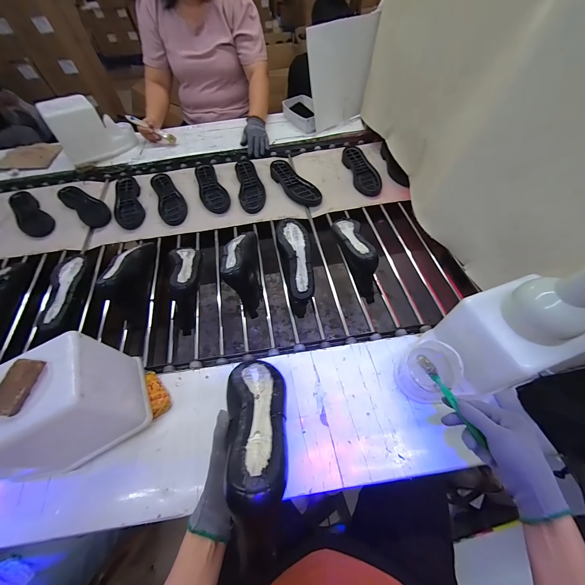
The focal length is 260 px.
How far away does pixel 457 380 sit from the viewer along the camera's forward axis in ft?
1.470

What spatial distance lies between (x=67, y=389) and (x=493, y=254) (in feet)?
2.520

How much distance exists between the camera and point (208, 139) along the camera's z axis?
1.017 m

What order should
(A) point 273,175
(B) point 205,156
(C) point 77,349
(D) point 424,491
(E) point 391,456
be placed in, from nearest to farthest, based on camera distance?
(C) point 77,349 → (E) point 391,456 → (D) point 424,491 → (A) point 273,175 → (B) point 205,156

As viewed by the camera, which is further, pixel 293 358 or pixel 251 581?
pixel 293 358

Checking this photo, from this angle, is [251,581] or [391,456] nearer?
[251,581]

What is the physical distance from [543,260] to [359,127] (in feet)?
2.816

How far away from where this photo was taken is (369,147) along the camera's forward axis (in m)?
1.041

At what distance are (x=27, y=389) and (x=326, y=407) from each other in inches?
17.36

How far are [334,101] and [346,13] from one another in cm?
100.0

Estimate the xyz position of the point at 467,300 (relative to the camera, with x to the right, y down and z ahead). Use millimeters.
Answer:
(280, 13, 412)

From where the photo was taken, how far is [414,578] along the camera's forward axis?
0.412 metres

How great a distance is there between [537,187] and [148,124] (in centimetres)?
119.7

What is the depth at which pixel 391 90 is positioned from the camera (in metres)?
0.823

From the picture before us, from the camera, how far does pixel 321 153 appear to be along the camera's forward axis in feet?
3.323

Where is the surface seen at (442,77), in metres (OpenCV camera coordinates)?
(0.390, -0.559, 0.671)

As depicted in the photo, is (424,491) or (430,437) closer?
(430,437)

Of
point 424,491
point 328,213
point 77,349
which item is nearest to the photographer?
point 77,349

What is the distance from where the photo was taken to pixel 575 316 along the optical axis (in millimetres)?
328

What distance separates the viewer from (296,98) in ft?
3.576

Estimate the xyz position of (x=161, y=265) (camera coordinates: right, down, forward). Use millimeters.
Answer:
(-365, -77, 720)

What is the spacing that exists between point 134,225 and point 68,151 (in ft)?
1.316

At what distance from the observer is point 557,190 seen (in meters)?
0.424
